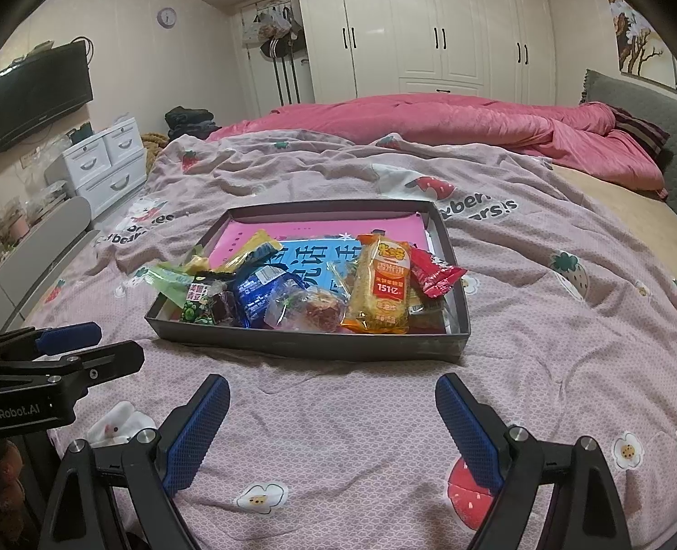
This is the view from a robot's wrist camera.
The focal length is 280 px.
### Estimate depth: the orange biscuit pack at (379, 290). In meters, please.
I'd estimate 0.21 m.

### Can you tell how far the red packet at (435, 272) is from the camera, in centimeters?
The depth is 22 cm.

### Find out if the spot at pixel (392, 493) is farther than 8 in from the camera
No

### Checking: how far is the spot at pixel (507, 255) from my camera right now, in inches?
11 in, roughly.

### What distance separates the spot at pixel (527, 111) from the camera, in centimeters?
About 90 cm from the camera.

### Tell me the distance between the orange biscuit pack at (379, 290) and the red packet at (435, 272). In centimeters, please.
Roughly 5 cm.

